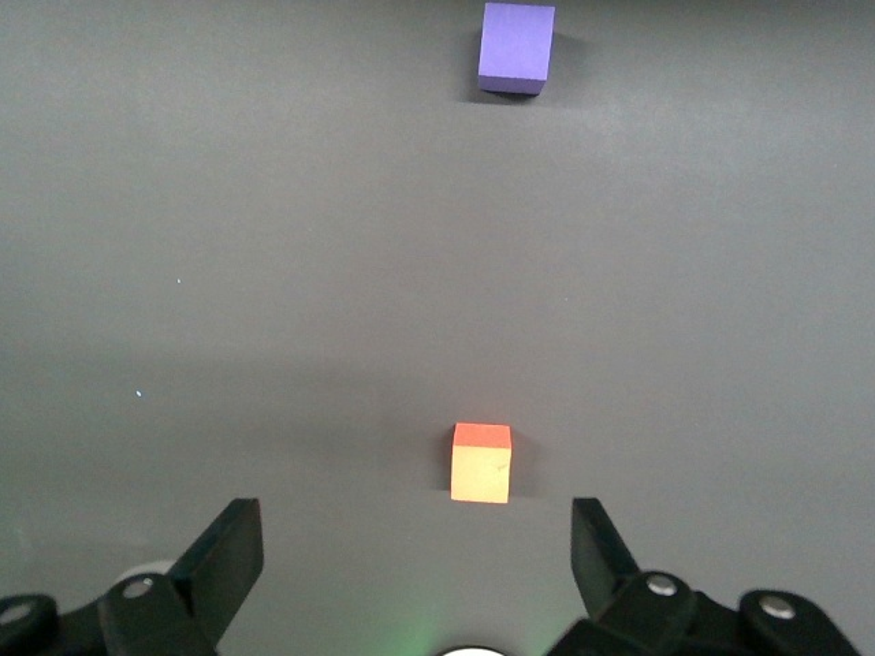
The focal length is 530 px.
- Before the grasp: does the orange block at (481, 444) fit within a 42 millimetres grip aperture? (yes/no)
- no
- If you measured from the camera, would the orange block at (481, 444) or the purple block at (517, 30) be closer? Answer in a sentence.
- Of the orange block at (481, 444) and the purple block at (517, 30), the lower depth value goes to the purple block.
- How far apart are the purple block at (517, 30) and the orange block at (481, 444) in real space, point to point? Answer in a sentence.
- The distance of the purple block at (517, 30) from the orange block at (481, 444) is about 40.0 centimetres.
